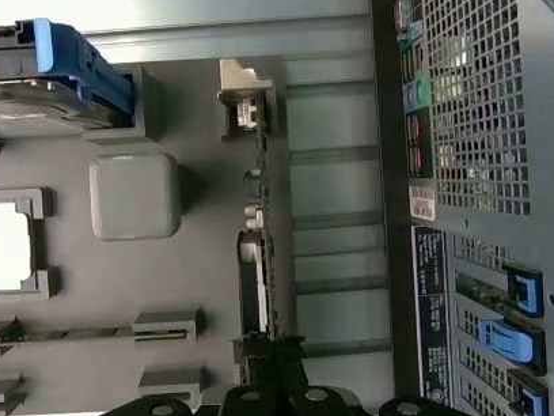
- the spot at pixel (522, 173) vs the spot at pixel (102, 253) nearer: spot at pixel (522, 173)
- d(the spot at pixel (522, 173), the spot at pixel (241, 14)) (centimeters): 19.5
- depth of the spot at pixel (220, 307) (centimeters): 32.2
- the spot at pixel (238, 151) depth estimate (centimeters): 31.8
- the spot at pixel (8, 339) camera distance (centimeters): 29.5
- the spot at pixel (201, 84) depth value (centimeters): 31.4
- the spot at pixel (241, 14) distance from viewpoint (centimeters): 31.8
